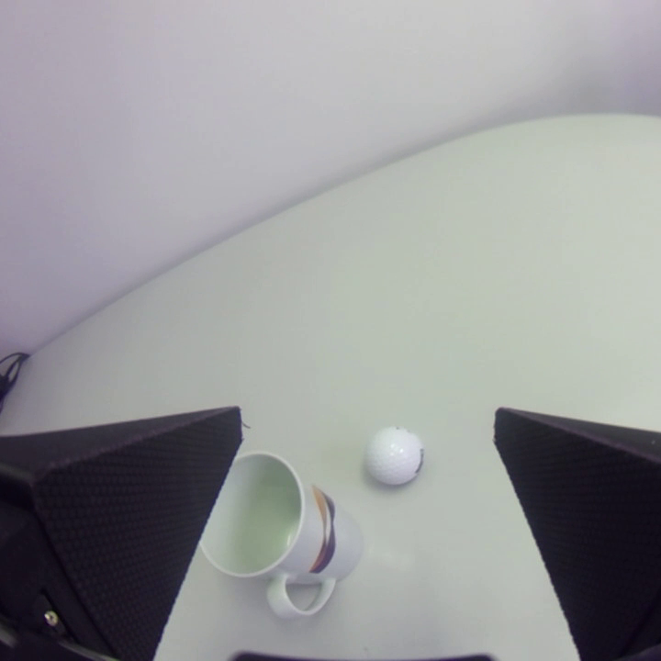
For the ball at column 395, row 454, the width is 4.0 centimetres.
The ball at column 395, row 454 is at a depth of 28.1 centimetres.
